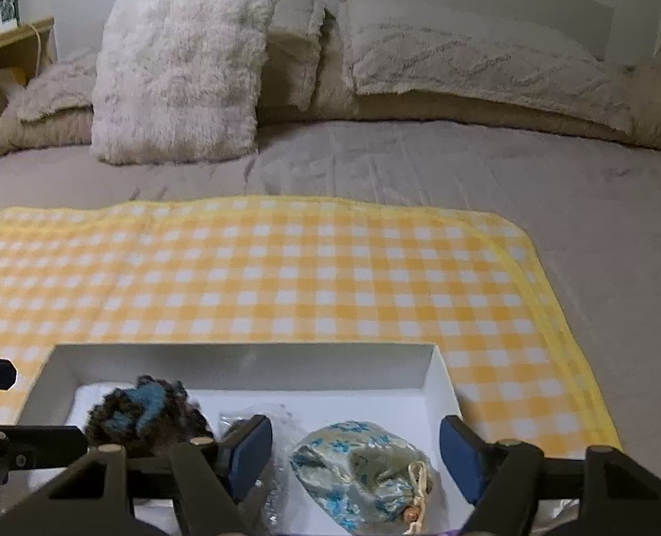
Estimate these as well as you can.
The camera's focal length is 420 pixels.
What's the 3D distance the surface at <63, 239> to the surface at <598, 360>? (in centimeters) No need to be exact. about 68 cm
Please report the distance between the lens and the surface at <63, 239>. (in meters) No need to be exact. about 0.52 m
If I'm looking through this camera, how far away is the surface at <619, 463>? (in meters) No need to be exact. about 0.07 m
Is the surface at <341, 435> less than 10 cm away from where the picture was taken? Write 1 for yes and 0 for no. 0
